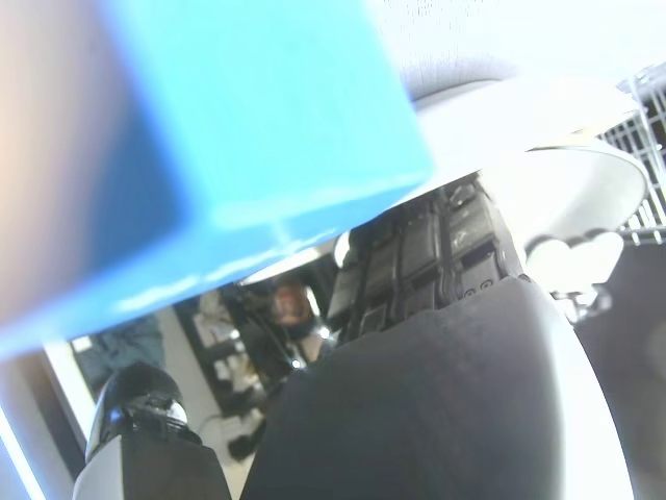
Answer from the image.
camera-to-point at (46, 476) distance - 36 centimeters
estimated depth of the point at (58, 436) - 38 centimeters
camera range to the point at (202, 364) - 215 centimeters
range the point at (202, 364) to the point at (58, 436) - 192 centimeters
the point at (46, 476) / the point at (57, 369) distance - 12 centimeters
